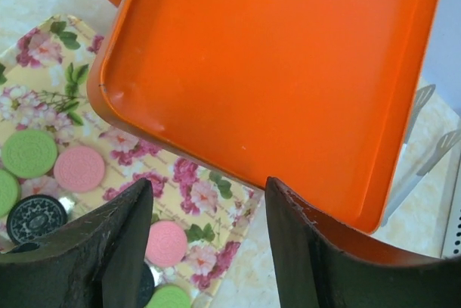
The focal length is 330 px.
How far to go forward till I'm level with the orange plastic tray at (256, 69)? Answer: Close to 7.6 cm.
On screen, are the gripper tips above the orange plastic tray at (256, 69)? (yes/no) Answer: No.
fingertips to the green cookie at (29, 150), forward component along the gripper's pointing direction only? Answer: Approx. 9.9 cm.
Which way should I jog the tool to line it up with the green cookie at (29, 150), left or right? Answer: It's left for the green cookie at (29, 150).
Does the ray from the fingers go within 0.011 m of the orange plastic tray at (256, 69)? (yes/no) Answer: No
